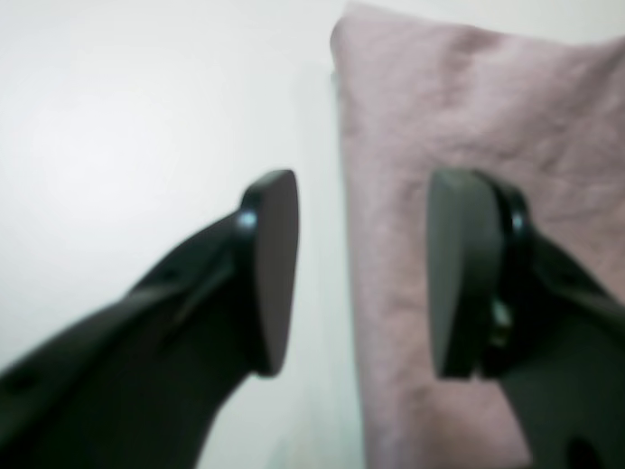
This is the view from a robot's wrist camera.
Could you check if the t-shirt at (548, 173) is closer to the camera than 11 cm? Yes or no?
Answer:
No.
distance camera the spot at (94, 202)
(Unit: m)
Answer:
0.192 m.
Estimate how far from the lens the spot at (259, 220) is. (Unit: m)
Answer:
0.092 m.
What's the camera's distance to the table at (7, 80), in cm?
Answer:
19.9 cm.
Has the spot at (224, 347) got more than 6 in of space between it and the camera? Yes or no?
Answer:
No.
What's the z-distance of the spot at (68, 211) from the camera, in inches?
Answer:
7.4 in.
